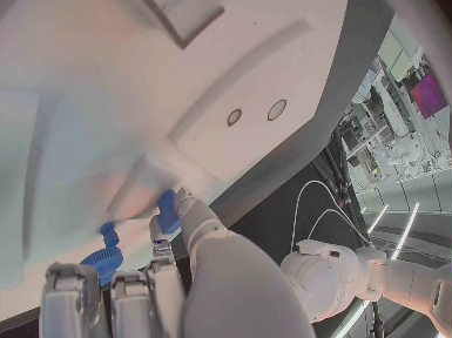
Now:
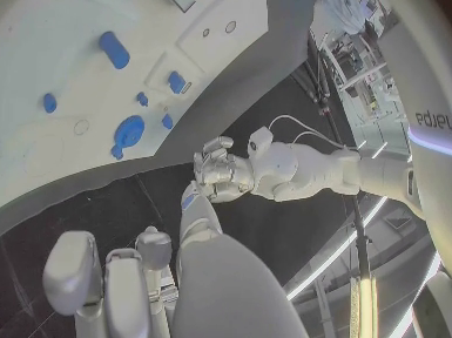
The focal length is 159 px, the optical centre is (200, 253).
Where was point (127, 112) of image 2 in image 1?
[89, 247]
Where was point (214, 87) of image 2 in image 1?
[230, 191]
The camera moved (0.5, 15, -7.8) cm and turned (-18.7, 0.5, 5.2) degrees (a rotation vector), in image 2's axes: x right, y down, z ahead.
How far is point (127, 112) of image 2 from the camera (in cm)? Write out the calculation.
In image 1: (89, 247)
Lens distortion: too large to triangulate
Depth ≈ 20.8 cm
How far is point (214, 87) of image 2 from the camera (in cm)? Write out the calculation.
In image 1: (230, 191)
Lens distortion: too large to triangulate
Depth ≈ 30.6 cm
